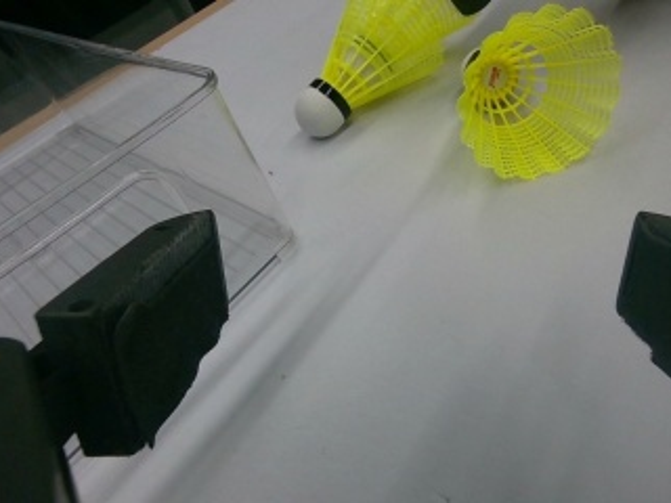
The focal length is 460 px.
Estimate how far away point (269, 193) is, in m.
0.178
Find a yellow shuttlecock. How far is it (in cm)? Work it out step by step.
Position in the image: (542, 70)
Endpoints: (463, 85), (618, 98)
Span in pixels = √((618 − 463)² + (98 − 85)²) = 156 px
Real span ≈ 6.4 cm
Depth = focal length × real span ÷ span in pixels = 460 × 6.4 ÷ 156 = 18.9 cm
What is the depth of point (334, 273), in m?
0.186
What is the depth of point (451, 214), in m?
0.193
